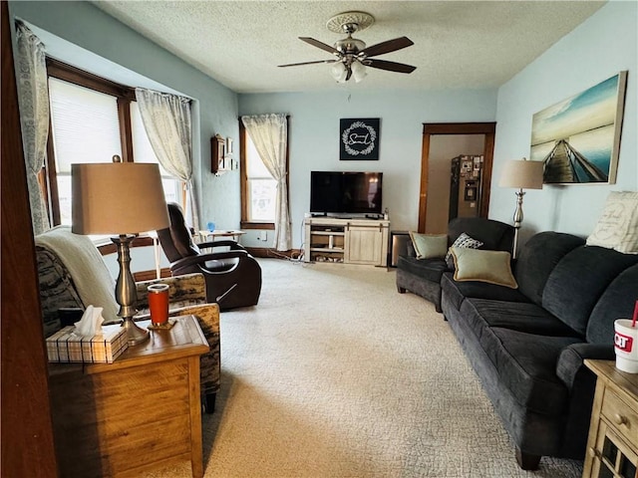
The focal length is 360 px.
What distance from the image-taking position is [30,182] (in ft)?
8.47

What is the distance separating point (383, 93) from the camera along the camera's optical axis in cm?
539

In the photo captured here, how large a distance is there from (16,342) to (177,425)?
2.44 feet

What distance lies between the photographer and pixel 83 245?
1960mm

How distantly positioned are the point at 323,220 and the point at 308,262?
2.30ft

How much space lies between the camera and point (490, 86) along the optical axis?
16.4ft

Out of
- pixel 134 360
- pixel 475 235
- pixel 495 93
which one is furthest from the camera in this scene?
pixel 495 93

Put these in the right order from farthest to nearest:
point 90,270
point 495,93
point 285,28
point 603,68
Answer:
point 495,93 → point 285,28 → point 603,68 → point 90,270

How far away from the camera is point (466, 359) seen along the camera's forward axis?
103 inches

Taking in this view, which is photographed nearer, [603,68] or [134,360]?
[134,360]

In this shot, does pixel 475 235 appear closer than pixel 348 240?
Yes

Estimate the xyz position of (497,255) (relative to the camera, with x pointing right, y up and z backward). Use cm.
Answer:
(156, -14, -314)

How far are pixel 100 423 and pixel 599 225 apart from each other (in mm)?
2915

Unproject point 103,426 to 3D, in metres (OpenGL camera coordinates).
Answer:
(-0.83, -0.72, -1.38)

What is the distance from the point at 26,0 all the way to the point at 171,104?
77.0 inches

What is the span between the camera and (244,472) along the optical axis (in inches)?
62.5

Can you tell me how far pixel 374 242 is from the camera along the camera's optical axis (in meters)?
5.25

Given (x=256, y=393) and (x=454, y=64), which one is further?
(x=454, y=64)

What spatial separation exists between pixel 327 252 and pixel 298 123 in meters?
2.08

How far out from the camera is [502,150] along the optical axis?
4832 mm

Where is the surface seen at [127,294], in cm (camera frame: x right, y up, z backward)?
(-79, -23, -148)

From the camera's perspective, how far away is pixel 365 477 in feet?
5.16

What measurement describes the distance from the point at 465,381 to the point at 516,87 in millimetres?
3791
